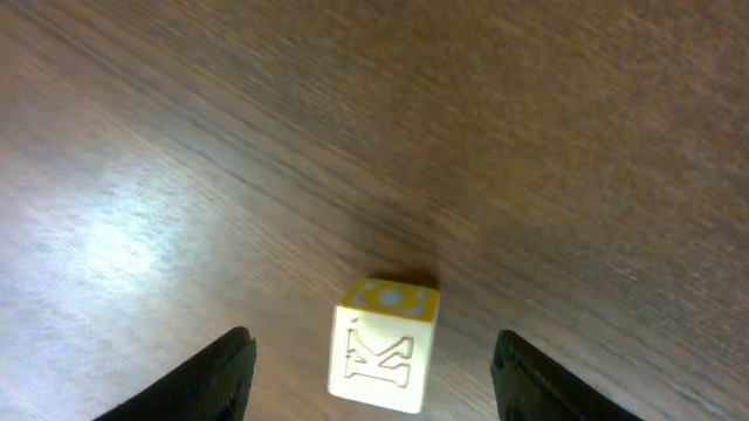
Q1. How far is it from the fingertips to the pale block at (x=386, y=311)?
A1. The fingertips are 0.021 metres from the pale block at (x=386, y=311).

